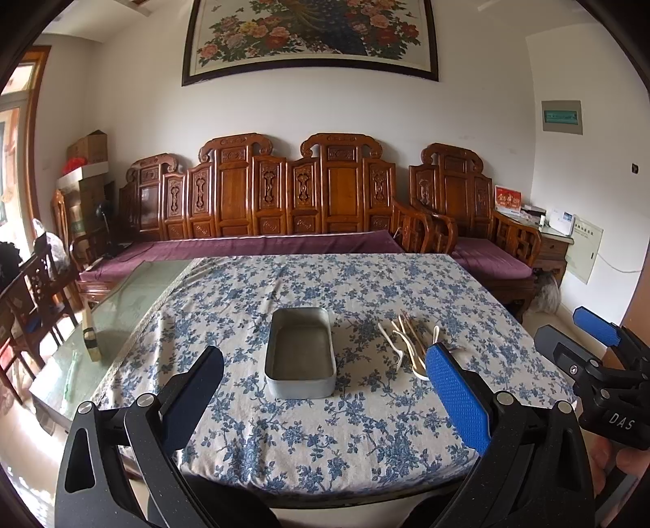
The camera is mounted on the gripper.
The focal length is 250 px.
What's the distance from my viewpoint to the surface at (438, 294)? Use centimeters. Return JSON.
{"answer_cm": 71}

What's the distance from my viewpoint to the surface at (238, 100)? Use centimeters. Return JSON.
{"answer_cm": 129}

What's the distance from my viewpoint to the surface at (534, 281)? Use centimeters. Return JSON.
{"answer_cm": 111}

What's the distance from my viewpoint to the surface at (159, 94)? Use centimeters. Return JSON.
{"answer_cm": 118}

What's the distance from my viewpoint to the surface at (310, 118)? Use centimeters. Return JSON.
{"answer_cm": 138}

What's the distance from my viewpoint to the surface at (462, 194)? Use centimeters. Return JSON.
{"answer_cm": 151}

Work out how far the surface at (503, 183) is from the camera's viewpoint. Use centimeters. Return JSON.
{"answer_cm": 153}

